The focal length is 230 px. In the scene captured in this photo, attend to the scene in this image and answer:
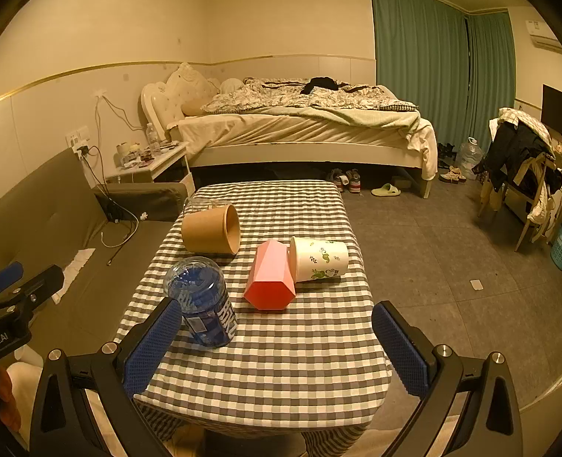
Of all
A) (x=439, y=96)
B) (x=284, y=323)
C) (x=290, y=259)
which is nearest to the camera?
(x=284, y=323)

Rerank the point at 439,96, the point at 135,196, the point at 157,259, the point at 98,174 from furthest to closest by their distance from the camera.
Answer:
the point at 439,96
the point at 98,174
the point at 135,196
the point at 157,259

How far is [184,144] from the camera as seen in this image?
52.92 inches

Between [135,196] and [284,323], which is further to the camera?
[135,196]

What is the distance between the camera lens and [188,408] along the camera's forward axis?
18.9cm

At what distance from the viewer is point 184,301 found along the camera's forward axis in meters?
0.220

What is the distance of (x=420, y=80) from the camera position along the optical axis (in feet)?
7.054

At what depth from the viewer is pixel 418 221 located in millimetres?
1304

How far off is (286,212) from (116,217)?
0.922 meters

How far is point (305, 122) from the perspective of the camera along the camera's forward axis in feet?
4.423

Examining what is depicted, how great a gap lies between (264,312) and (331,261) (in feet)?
0.394

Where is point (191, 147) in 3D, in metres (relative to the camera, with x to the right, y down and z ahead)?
(-0.629, -0.577, 1.450)

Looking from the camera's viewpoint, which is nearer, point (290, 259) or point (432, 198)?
point (290, 259)

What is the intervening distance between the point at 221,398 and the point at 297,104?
62.31 inches

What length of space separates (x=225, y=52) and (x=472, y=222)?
10.412 feet

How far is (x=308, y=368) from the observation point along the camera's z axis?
236mm

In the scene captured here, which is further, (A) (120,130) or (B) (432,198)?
(B) (432,198)

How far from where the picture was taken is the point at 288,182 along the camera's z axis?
63.1 cm

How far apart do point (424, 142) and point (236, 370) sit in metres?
1.667

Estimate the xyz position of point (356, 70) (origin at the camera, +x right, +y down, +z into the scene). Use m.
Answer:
(0.941, -1.959, 2.223)

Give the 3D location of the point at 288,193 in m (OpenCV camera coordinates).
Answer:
(0.020, -0.090, 0.578)

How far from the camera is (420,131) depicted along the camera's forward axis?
4.081ft

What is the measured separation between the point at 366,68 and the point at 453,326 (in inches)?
112.37
